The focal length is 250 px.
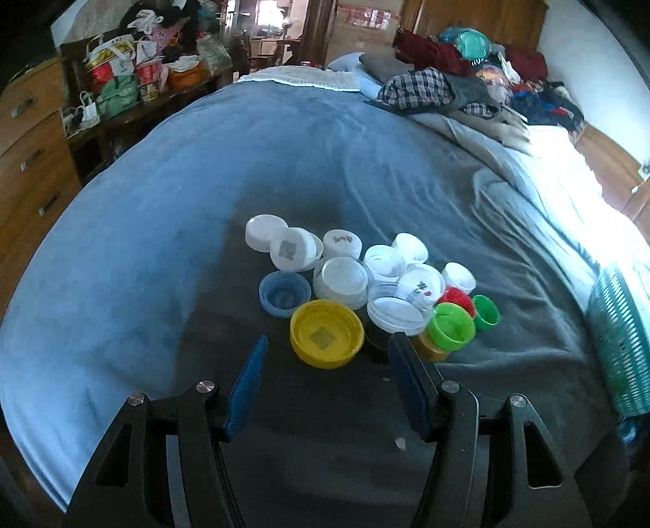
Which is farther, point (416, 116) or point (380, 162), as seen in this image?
point (416, 116)

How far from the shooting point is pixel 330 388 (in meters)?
0.12

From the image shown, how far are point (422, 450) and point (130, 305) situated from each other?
19.4 cm

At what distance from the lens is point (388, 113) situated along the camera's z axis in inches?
22.86

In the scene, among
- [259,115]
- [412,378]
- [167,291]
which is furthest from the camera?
[259,115]

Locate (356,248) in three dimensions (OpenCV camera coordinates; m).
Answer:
(0.023, -0.019, 0.180)

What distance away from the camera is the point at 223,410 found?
66mm

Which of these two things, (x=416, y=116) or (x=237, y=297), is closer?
(x=237, y=297)

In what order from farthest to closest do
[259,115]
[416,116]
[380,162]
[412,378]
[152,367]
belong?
[416,116]
[259,115]
[380,162]
[152,367]
[412,378]

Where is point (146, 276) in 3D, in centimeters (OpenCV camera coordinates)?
(-12.4, 0.1, 14.1)

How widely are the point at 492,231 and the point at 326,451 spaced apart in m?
0.32

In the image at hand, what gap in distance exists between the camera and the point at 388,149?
369 mm

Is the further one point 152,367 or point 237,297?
point 237,297

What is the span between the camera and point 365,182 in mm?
273

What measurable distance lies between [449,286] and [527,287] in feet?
0.46

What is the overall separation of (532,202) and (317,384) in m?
0.68

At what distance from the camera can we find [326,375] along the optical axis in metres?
0.12

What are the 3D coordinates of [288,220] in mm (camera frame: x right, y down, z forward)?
(-31, -45, 202)

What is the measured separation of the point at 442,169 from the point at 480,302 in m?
0.30

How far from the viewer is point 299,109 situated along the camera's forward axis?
42.0cm

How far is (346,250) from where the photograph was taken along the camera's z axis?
0.17 metres

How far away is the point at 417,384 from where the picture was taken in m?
0.08

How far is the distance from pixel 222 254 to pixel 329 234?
3.14 inches
